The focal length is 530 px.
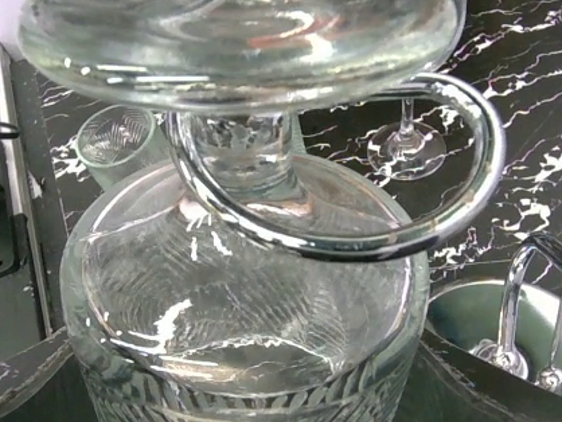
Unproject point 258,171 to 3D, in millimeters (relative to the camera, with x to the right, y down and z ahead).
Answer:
(-4, -7, 91)

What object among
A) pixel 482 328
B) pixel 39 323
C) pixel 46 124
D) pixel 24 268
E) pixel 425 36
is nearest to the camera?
pixel 425 36

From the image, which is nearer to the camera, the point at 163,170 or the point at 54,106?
the point at 163,170

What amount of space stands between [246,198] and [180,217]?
0.013m

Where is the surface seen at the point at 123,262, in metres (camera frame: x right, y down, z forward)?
(-0.028, 0.009, 0.093)

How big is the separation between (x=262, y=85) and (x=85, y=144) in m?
0.389

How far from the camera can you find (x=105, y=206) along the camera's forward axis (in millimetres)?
102

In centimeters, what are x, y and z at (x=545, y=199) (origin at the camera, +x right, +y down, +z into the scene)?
(21.7, -0.9, 44.4)

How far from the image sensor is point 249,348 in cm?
8.3

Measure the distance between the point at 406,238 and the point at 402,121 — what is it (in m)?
0.441

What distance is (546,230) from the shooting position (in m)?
0.428

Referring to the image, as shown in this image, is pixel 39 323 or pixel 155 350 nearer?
pixel 155 350

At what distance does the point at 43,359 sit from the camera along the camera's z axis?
0.099 metres

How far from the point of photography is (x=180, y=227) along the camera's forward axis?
0.095 metres

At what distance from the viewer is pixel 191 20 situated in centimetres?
7.5

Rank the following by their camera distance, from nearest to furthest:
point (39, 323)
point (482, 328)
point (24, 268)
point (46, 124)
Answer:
point (482, 328) < point (39, 323) < point (24, 268) < point (46, 124)

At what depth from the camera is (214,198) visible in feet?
0.300

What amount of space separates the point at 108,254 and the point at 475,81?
20.10 inches

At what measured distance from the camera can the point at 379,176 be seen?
48.7cm

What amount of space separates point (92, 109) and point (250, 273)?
586mm

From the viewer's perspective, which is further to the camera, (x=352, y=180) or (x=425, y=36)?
(x=352, y=180)

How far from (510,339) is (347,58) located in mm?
329

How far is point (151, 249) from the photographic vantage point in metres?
0.094
